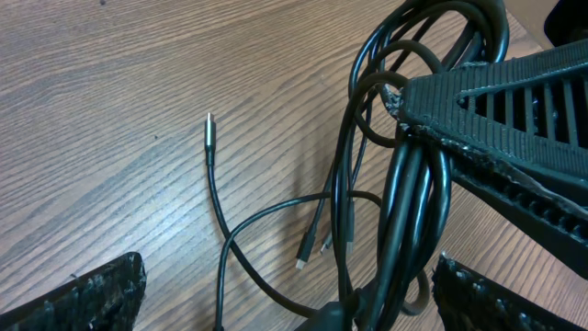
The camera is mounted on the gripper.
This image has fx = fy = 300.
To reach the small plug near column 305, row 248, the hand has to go right.
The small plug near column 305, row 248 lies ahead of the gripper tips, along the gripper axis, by 14.3 cm.
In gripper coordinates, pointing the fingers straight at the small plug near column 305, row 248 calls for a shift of 1.0 cm right and 11.7 cm down.
